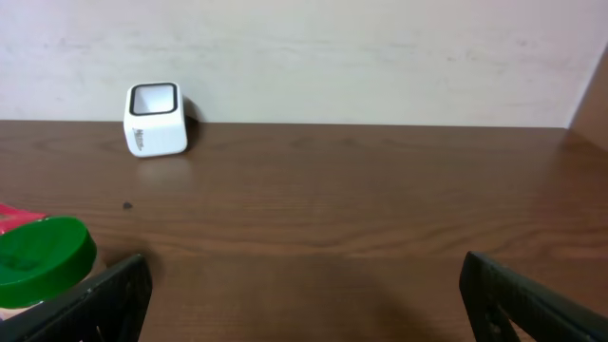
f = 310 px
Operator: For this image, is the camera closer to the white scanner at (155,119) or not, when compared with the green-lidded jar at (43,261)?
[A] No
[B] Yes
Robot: [A] No
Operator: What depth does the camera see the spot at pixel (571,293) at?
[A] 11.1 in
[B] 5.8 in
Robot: [A] 11.1 in
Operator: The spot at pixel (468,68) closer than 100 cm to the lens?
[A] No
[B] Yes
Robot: [B] Yes
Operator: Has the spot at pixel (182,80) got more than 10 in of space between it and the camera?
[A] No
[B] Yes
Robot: [B] Yes
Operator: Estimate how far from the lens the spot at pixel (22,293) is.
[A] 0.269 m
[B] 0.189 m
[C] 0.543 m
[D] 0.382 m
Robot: [B] 0.189 m
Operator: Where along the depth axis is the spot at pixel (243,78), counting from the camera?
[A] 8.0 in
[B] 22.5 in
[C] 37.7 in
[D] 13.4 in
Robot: [B] 22.5 in
